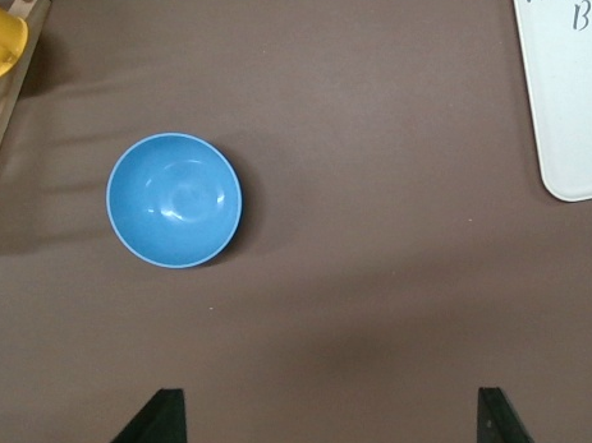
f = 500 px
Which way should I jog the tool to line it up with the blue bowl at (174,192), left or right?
Left.
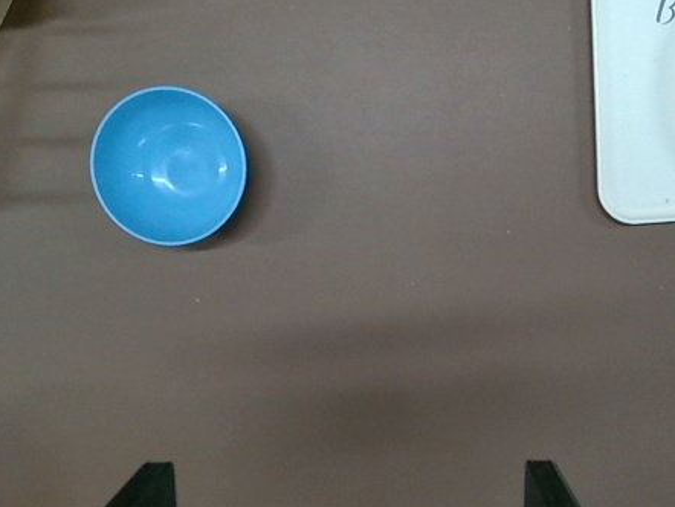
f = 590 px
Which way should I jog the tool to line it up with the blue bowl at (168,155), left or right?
Left.
